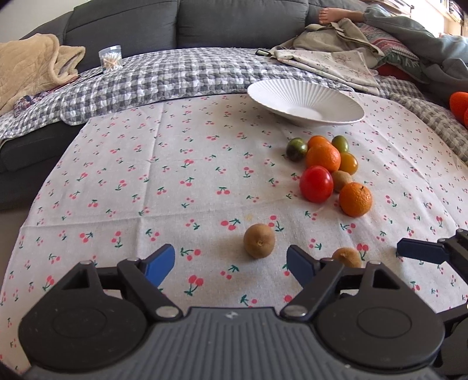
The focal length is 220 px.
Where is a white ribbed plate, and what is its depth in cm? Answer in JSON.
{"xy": [309, 104], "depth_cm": 38.8}
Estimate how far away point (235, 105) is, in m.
0.389
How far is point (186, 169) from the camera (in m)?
0.261
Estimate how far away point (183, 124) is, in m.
0.346
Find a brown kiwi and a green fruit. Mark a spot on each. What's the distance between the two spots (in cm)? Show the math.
Brown kiwi: pixel (259, 236), depth: about 16.9 cm
Green fruit: pixel (296, 148), depth: about 25.7 cm
Offset across the image: about 10.9 cm
Depth offset = 25.7 - 16.9 = 8.8 cm
Straight-line distance = sqrt(offset across the image^2 + depth offset^2) = sqrt(10.9^2 + 8.8^2) = 14.0 cm
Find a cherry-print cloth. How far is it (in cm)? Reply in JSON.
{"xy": [186, 173], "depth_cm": 25.7}
